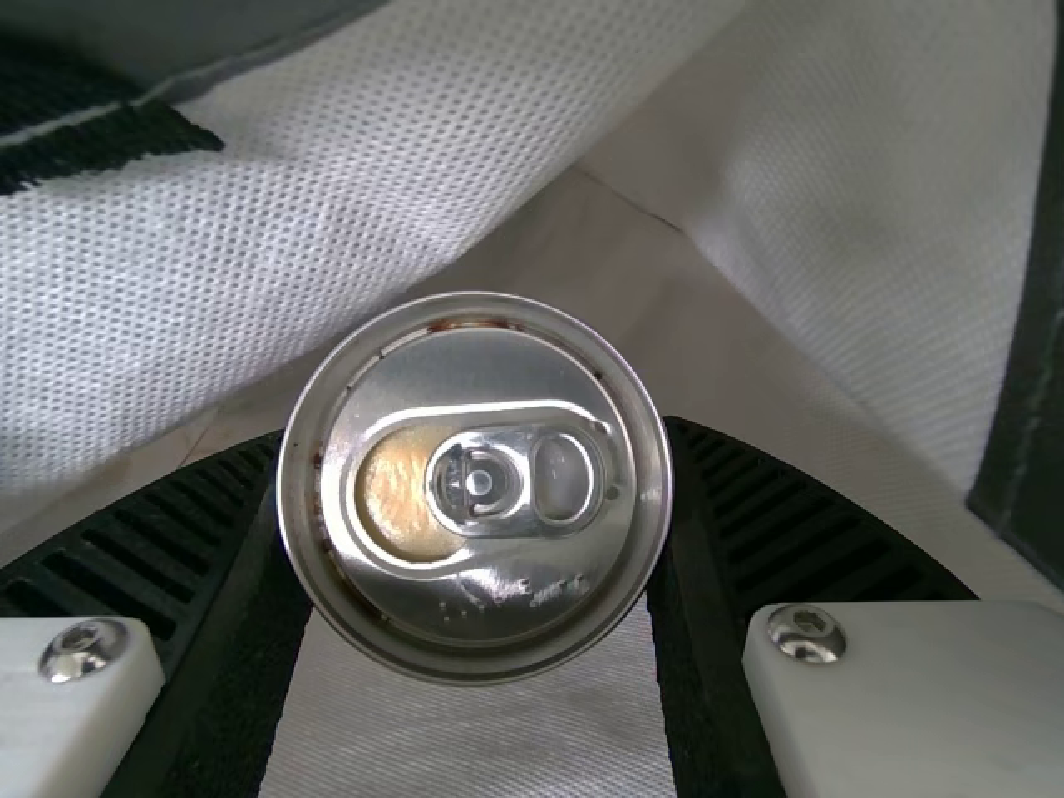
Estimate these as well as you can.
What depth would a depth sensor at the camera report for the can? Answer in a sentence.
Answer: The depth is 0.090 m.
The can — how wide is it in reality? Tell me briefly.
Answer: Roughly 0.055 m.
